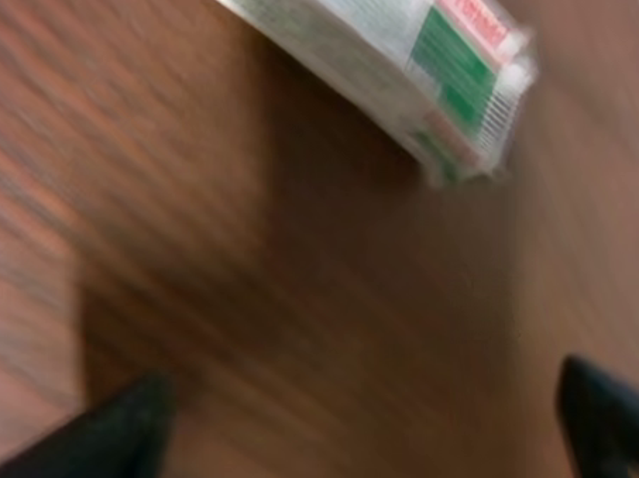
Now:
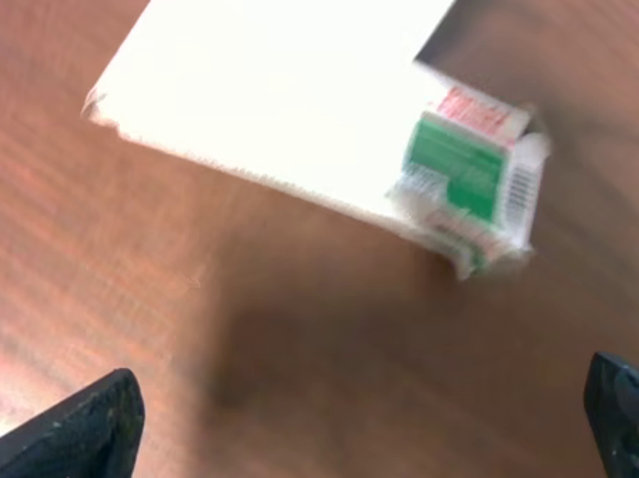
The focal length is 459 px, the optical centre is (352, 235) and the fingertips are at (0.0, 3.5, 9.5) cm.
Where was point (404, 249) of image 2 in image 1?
[380, 144]
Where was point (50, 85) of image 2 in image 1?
out of view
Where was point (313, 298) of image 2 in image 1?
[282, 178]
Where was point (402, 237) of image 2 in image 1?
[385, 130]
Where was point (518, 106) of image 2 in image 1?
[519, 25]
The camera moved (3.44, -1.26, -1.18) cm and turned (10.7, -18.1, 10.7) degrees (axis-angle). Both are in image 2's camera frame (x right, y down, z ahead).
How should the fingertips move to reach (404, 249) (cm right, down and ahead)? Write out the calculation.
In image 1: (380, 144)
Lens distortion: small
Corrected for the turn = (380, 144) rotated by (-10.7, 18.1, -10.7) degrees = (520, 210)
Disparity in x = 520 - 404 = 116 px
Pixels from centre = 520 - 352 = 168 px
Depth = (focal length * move right - pixels from centre * move ahead) / disparity = (459 * 3.44 - 168 * (-1.18)) / 116 = (1578.96 - (-198.24)) / 116 = 1777.2 / 116 = 15.3 cm
Right of the camera = (x - centre x) * depth / focal length = (404 - 352) * 15.3 / 459 = 1.7 cm
Down from the camera = (y - centre y) * depth / focal length = (249 - 235) * 15.3 / 459 = 0.5 cm
From the fingertips = (right, down, depth) - fingertips = (1.7, 0.5, 15.3) - (0.0, 3.5, 9.5) = (1.7, -3.0, 5.8) cm
Would closing now pinch that exact spot? no
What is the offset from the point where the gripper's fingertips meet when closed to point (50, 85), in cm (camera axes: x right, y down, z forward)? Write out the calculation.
In image 1: out of view, so can't triangulate
Depth by eye ~ 14.1 cm
Right of the camera ~ -9.4 cm
Down from the camera ~ -4.7 cm
From the fingertips = (right, down, depth) - fingertips = (-9.4, -4.7, 14.1) - (0.0, 3.5, 9.5) = (-9.4, -8.2, 4.6) cm
Would closing now pinch that exact spot? no
